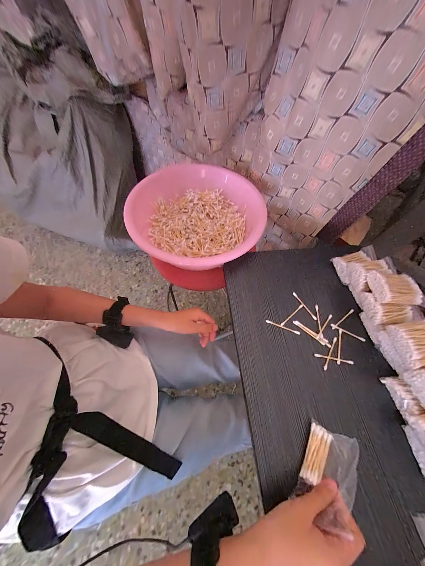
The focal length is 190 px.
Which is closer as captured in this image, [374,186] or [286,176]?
[374,186]

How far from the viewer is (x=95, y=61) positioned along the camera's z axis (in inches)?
21.85

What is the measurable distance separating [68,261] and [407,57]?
1.325 meters

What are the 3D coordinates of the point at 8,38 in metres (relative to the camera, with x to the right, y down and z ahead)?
(-0.596, -0.716, 0.546)

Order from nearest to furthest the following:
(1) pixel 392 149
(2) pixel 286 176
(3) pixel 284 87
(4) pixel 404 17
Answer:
(4) pixel 404 17
(1) pixel 392 149
(3) pixel 284 87
(2) pixel 286 176

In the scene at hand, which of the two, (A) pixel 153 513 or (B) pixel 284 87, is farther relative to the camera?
(A) pixel 153 513

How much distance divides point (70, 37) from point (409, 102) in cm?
91.5

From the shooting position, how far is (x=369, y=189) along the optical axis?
0.435 metres

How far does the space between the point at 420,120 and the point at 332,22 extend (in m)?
0.214

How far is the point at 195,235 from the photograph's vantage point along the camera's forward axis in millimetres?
518

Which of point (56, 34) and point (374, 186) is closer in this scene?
point (374, 186)

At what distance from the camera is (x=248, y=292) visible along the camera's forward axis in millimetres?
485

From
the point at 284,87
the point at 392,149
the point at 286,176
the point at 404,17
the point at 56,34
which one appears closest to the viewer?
the point at 404,17

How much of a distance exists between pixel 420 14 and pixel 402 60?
4.3cm

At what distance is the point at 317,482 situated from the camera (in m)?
0.258

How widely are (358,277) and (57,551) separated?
1.103 m

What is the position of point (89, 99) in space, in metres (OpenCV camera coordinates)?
(-0.391, -0.586, 0.595)

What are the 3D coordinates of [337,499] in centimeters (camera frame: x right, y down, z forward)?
(15.9, 27.7, 23.8)

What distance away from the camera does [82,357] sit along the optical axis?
0.353 m

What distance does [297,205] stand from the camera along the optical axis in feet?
1.830

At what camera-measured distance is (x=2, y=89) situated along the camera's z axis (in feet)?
2.057

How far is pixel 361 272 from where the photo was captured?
38.0cm

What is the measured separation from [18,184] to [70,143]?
310mm
